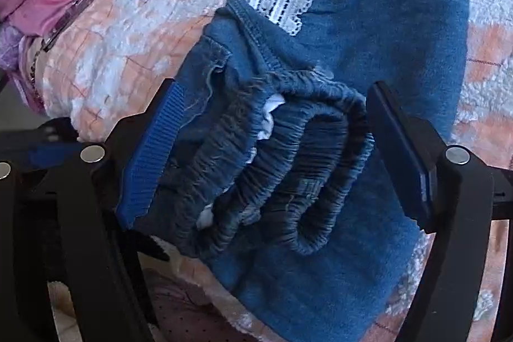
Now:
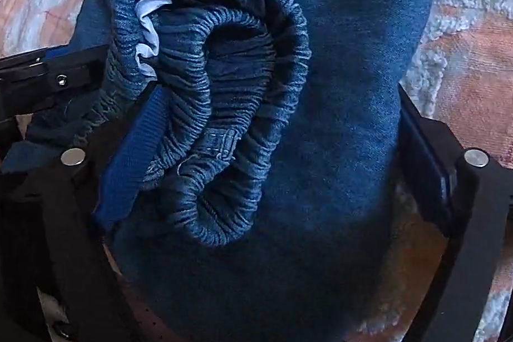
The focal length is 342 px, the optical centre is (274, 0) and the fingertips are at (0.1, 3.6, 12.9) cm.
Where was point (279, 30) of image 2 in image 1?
[355, 120]
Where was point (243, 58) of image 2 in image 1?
[325, 134]
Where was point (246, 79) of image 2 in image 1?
[326, 148]
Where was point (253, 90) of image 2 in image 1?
[332, 156]
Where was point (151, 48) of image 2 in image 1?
[266, 133]
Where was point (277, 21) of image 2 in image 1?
[356, 116]
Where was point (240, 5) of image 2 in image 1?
[335, 105]
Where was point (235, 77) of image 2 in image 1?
[317, 146]
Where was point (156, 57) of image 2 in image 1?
[268, 138]
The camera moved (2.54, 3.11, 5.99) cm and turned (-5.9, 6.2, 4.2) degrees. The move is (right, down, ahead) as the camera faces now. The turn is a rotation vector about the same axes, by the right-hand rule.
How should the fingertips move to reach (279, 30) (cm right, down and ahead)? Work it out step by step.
Match in image 1: (355, 120)
Lens distortion: too large to triangulate
Estimated depth ≈ 11.1 cm
Right of the camera = (x − centre x) × depth ÷ focal length = (279 − 274) × 11.1 ÷ 342 = 0.2 cm
Down from the camera = (y − centre y) × depth ÷ focal length = (30 − 0) × 11.1 ÷ 342 = 1.0 cm
Offset = (right, down, depth) − fingertips = (0.2, 1.0, 11.1) − (0.1, 3.6, 12.9) = (0.1, -2.6, -1.8) cm
Between the fingers? no
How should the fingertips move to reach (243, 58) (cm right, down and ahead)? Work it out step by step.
Match in image 1: (325, 134)
Lens distortion: too large to triangulate
Estimated depth ≈ 11.3 cm
Right of the camera = (x − centre x) × depth ÷ focal length = (243 − 274) × 11.3 ÷ 342 = -1.0 cm
Down from the camera = (y − centre y) × depth ÷ focal length = (58 − 0) × 11.3 ÷ 342 = 1.9 cm
Offset = (right, down, depth) − fingertips = (-1.0, 1.9, 11.3) − (0.1, 3.6, 12.9) = (-1.1, -1.7, -1.6) cm
Between the fingers? no
